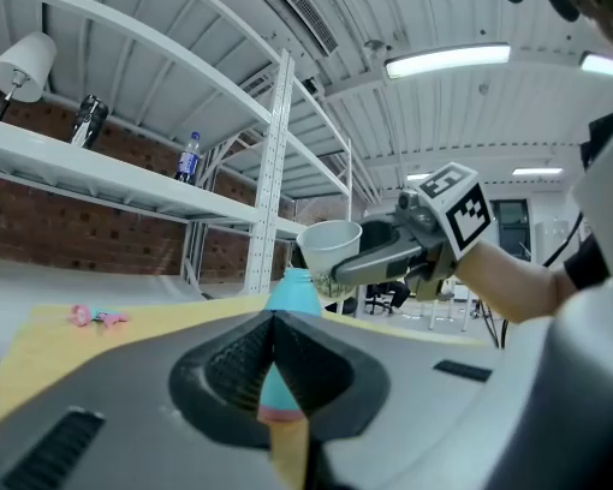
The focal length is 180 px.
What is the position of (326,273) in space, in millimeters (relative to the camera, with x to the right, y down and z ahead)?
(23, 32, 210)

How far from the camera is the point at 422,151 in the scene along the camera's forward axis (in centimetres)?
291.5

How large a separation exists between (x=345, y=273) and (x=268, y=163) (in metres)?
0.60

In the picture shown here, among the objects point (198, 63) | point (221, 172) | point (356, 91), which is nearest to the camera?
point (198, 63)

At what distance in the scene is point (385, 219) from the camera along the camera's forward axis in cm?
25.2

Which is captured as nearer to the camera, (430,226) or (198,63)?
(430,226)

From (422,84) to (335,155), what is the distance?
1607mm

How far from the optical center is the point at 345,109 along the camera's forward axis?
7.054 feet

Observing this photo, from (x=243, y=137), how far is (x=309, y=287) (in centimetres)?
155.8

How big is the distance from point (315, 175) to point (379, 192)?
4.51 meters

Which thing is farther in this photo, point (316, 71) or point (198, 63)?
point (316, 71)

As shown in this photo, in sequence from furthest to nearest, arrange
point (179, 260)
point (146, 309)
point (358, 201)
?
1. point (358, 201)
2. point (179, 260)
3. point (146, 309)

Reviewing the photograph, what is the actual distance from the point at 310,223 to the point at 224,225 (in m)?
1.33

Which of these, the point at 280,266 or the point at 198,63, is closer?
the point at 198,63

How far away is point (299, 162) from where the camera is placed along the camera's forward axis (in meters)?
1.03

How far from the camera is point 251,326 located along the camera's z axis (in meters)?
0.09

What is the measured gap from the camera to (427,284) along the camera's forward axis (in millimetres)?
217

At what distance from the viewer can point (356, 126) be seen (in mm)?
2497

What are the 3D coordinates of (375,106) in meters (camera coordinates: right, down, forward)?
(1.015, -1.837, 2.026)

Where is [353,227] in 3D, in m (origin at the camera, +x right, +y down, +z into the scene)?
(0.061, -0.021, 0.230)

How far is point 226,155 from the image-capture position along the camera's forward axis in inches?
46.01

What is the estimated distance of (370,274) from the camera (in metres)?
0.19

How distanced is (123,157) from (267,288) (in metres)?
1.01
